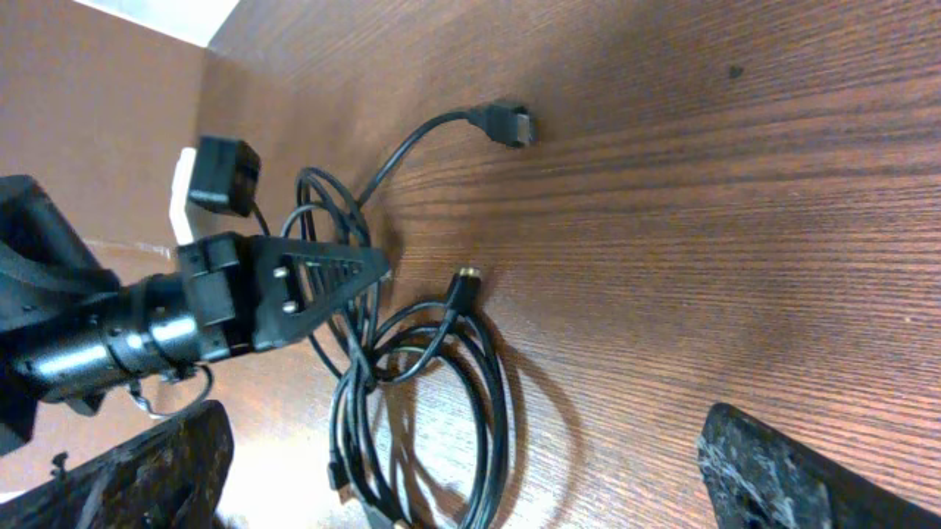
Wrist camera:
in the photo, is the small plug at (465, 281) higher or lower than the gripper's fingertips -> higher
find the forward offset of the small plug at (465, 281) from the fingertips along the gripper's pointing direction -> 0.166 m
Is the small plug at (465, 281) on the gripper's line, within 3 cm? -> no
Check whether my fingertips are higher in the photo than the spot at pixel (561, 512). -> yes
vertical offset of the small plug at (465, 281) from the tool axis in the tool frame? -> down by 0.049 m
